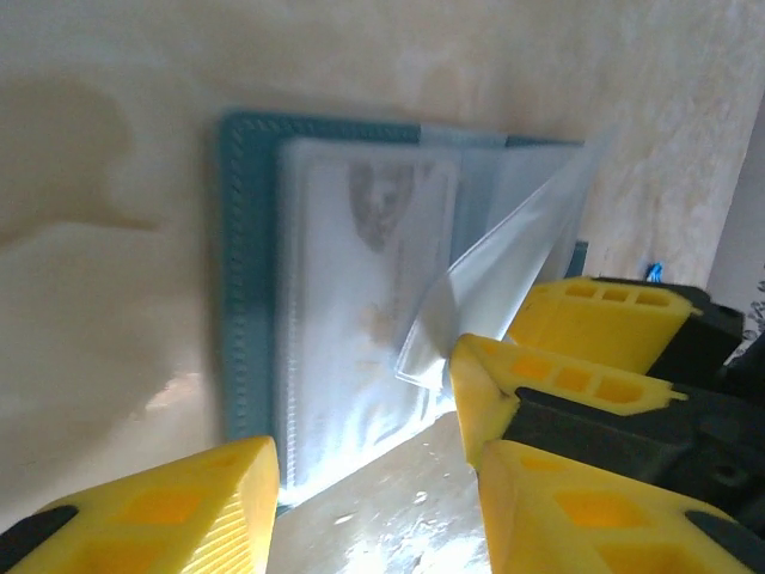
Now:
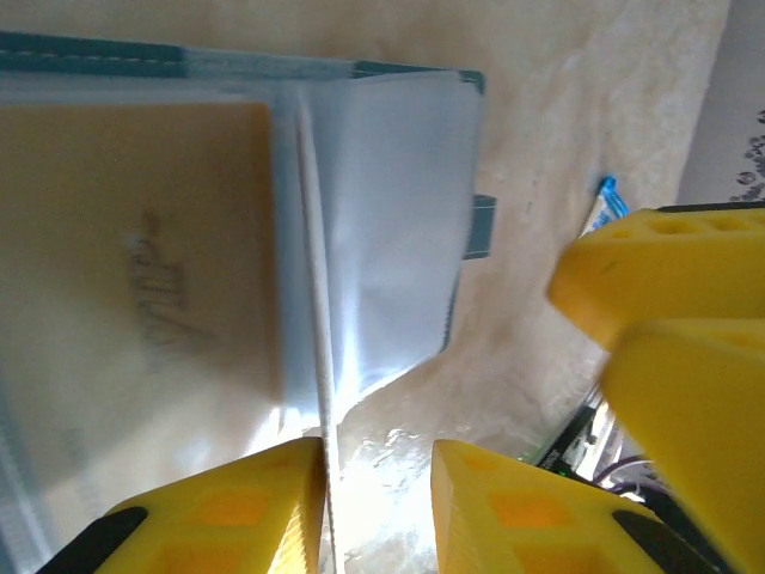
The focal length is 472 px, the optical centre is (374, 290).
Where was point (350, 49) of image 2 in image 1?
[517, 138]
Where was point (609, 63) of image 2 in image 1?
[662, 173]
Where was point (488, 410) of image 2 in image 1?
hidden
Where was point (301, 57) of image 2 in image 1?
[495, 139]
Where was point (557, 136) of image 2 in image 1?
[623, 224]
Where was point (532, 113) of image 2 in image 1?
[610, 202]
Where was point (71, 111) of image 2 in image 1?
[404, 151]
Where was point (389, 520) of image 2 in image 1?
[466, 539]
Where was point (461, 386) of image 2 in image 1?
hidden
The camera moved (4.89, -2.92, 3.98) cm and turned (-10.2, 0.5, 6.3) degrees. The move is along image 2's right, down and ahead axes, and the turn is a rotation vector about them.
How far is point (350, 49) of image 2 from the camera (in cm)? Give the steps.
Match in image 1: (517, 138)
Lens distortion: small
With the camera's turn undone = (517, 138) rotated by (10.2, -0.5, -6.3) degrees = (500, 23)
Shift in x = 500 - 350 = 150 px
Pixels from centre = 500 - 374 = 126 px
Depth = (focal length × move right - pixels from centre × move ahead) / shift = (472 × 4.89 - 126 × 3.98) / 150 = (2308.08 - 501.48) / 150 = 1806.6 / 150 = 12.0 cm
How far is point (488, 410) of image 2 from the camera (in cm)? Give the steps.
Match in image 1: hidden, so can't triangulate
Depth by eye ≈ 26.1 cm
